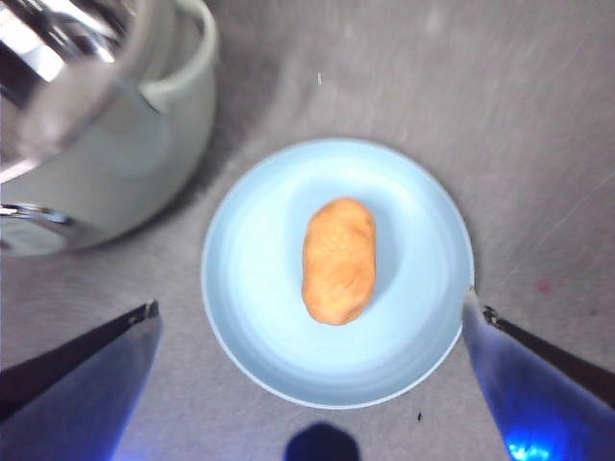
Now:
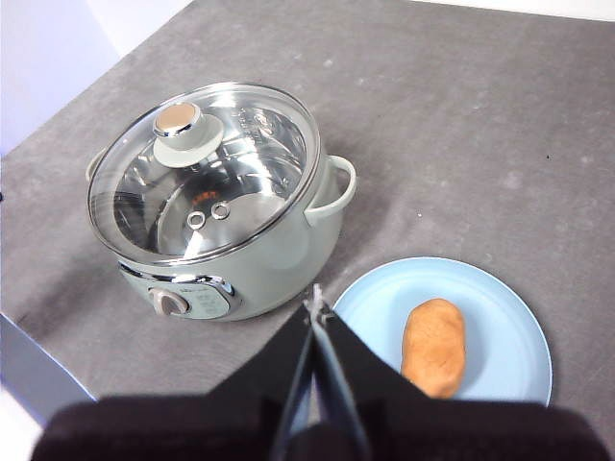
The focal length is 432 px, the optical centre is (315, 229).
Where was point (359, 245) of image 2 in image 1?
[244, 127]
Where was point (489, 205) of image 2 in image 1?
[406, 59]
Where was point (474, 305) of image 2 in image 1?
[386, 198]
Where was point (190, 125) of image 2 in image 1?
out of view
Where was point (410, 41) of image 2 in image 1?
out of view
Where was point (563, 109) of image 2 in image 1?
out of view
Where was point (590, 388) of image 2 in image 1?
[512, 282]
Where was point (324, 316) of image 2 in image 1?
on the gripper
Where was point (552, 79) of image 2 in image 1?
out of view
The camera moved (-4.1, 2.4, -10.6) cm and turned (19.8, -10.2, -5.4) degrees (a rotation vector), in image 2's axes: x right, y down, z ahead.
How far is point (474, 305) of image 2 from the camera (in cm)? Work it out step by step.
Match in image 1: (386, 198)
Lens distortion: small
Without the rotation = (386, 198) rotated by (-19.8, 10.2, 5.4) degrees = (469, 364)
Disparity in y = 364 - 305 = 59 px
Pixels from centre = 364 - 229 = 135 px
Depth = (focal length · move down - pixels from centre · move ahead) / disparity = (432 · 2.4 - 135 · (-10.6)) / 59 = (1036.8 - (-1431)) / 59 = 2467.8 / 59 = 41.8 cm
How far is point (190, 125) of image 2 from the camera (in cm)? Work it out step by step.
Match in image 1: out of view, so can't triangulate
Estimated depth ≈ 38.4 cm
